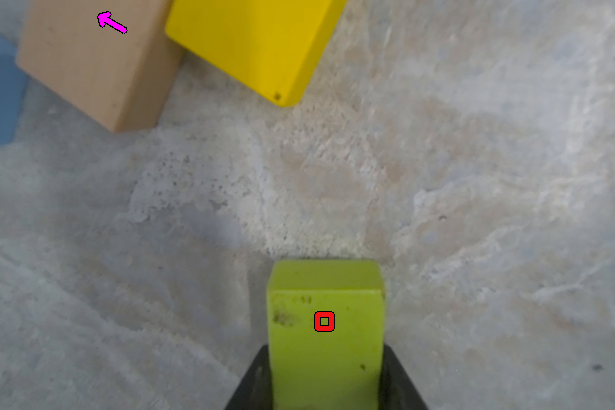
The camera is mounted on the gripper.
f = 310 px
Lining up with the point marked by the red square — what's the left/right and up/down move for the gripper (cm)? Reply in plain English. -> Before approaching the point marked by the red square, the arm must first move 0.1 cm left and 2.5 cm up.
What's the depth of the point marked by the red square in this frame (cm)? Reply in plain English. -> The point marked by the red square appears at a camera distance of 7.6 cm.
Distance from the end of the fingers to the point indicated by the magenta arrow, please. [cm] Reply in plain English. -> Measured from the fingertips, the point indicated by the magenta arrow is 10.2 cm away.
